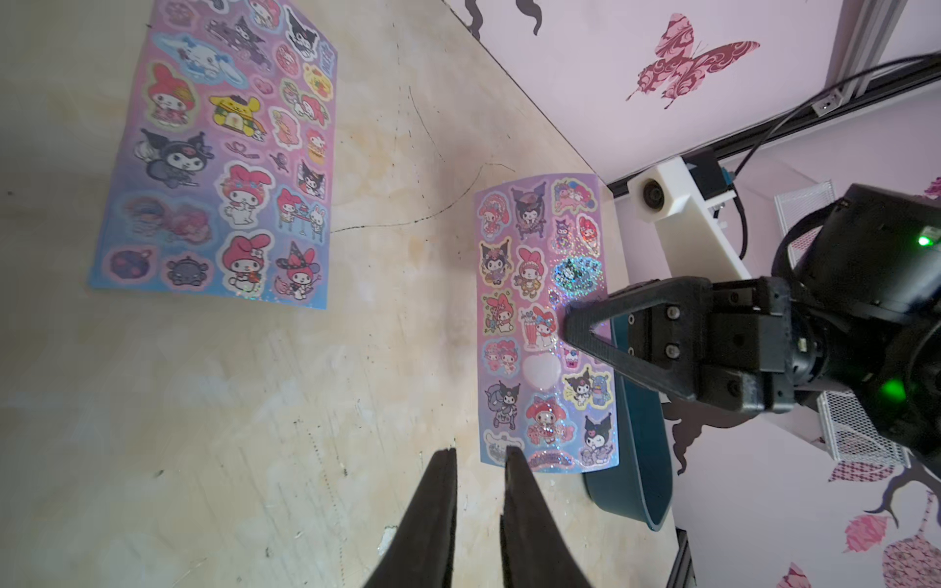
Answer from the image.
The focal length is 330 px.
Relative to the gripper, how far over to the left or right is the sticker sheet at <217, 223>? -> left 114 millimeters
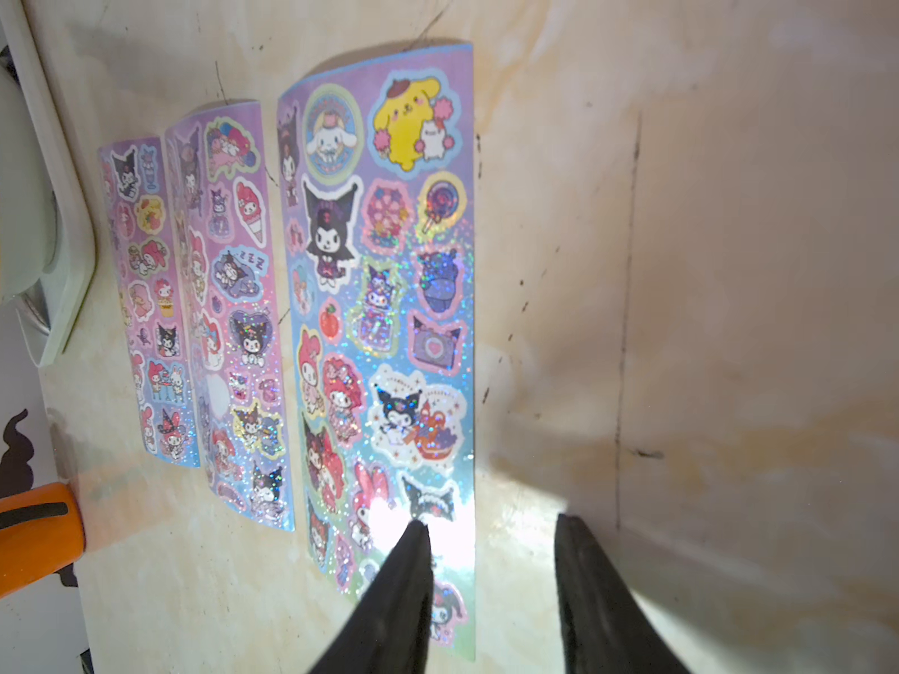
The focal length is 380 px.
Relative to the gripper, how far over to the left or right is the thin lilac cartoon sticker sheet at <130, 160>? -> left 196 millimeters
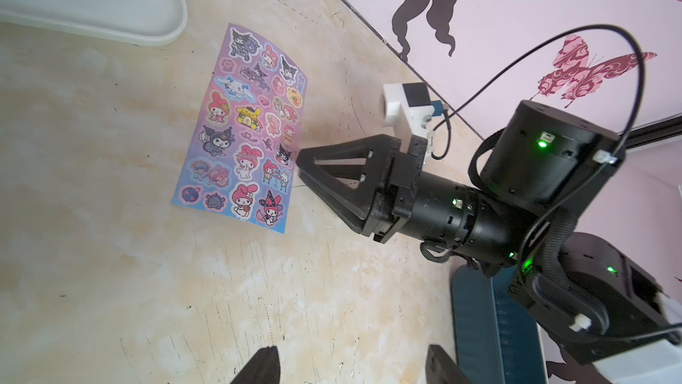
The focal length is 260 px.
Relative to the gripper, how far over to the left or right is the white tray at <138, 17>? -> left 148 millimeters
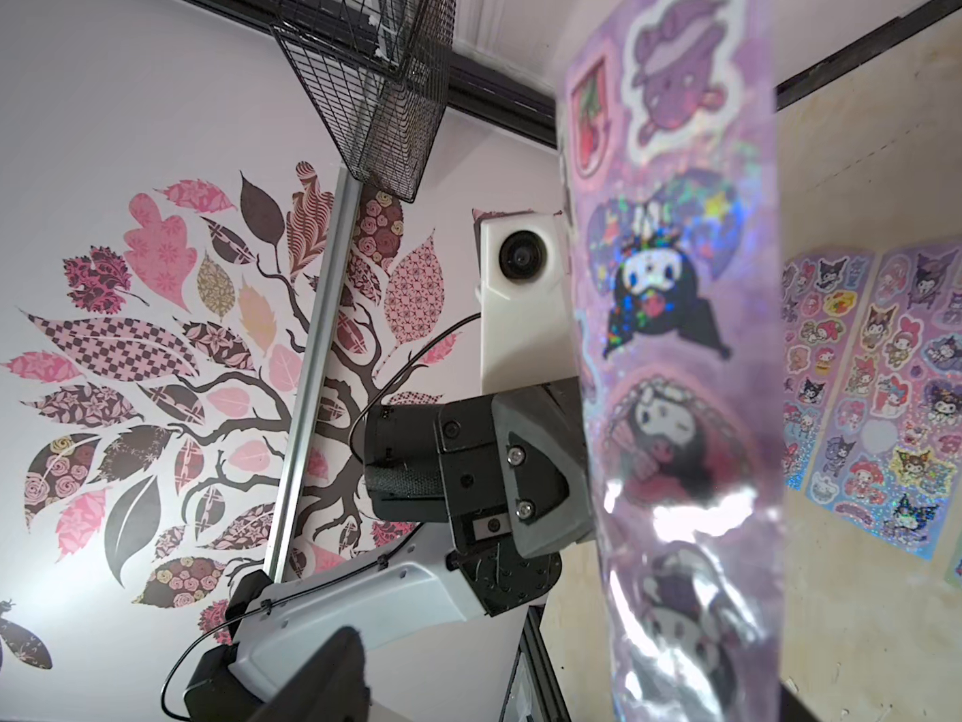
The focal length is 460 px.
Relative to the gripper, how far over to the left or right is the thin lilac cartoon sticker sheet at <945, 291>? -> right 246 millimeters
